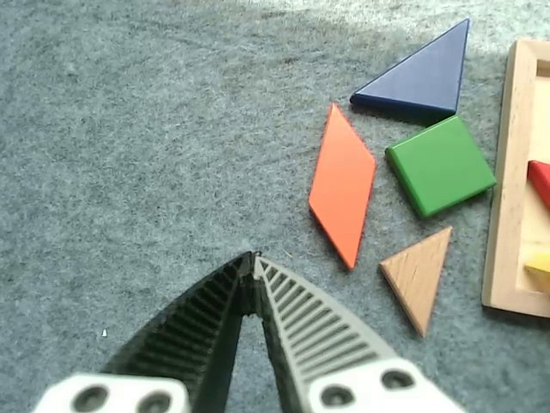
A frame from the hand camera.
Q1. What depth would a depth sensor at the camera report for the purple triangle at (420, 77)?
A1. about 176 mm

Q2. I need to know which of the spot at pixel (54, 66) and the spot at pixel (334, 177) is farther from the camera.
A2. the spot at pixel (54, 66)

Q3. depth of the spot at pixel (333, 95)
A3. about 188 mm

Q4. Check: the spot at pixel (520, 20) nearer than 400 mm to camera? True or false?
A4. true

Q5. Along the viewing direction, how far away is the spot at pixel (469, 58)?
A5. about 186 mm

